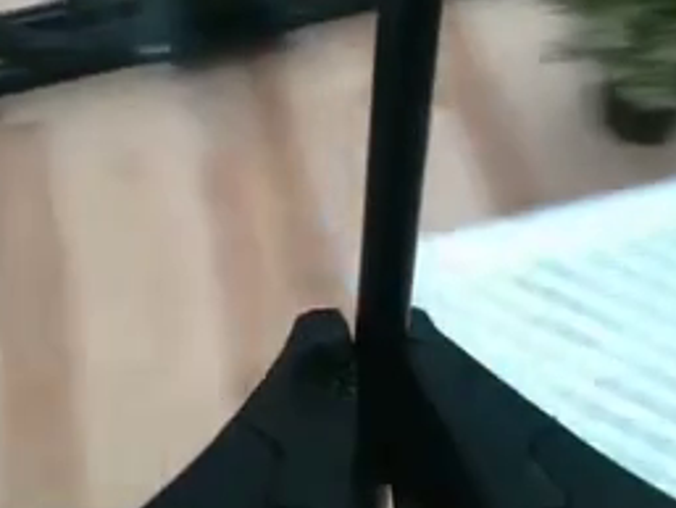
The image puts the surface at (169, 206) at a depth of 565 millimeters.
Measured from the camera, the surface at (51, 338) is 517 millimeters away.
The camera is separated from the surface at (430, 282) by 337 millimeters.
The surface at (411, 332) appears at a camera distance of 98 millimeters.
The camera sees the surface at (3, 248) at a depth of 556 millimeters.
